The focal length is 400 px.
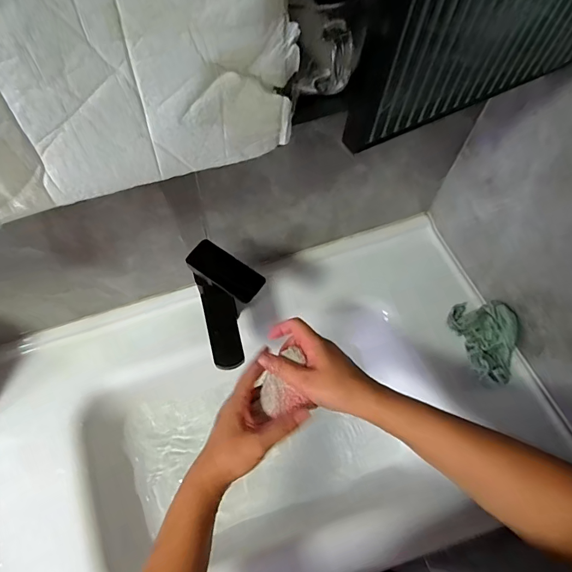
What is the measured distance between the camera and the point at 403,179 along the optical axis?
25.80 inches

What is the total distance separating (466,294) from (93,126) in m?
0.600

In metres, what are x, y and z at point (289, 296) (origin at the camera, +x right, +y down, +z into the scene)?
(0.000, 0.022, 0.664)

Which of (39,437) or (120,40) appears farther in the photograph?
(39,437)

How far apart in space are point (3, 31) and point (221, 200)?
0.332m

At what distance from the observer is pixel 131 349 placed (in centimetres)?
61.1

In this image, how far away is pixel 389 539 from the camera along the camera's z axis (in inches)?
22.59

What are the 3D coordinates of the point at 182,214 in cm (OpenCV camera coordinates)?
(-13.9, -9.0, 52.0)

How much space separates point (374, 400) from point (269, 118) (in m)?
0.276

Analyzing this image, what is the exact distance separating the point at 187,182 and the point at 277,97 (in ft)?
0.676

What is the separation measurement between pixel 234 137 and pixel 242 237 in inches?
11.74

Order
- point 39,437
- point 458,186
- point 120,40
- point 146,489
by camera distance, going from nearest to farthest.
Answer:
point 120,40 → point 39,437 → point 146,489 → point 458,186

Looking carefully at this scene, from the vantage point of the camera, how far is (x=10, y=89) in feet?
0.737

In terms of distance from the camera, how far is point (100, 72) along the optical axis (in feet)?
0.796

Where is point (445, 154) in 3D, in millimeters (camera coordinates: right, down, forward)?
(228, -187, 650)

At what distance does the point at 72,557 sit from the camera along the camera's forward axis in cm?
46.5

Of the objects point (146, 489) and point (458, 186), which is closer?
point (146, 489)

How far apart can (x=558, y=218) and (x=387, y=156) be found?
22.1cm

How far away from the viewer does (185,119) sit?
290 mm

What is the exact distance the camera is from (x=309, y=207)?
0.603 m

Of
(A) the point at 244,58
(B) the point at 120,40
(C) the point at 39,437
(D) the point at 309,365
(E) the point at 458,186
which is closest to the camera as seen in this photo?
(B) the point at 120,40

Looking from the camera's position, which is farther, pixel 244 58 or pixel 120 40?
pixel 244 58

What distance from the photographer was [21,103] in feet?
0.764
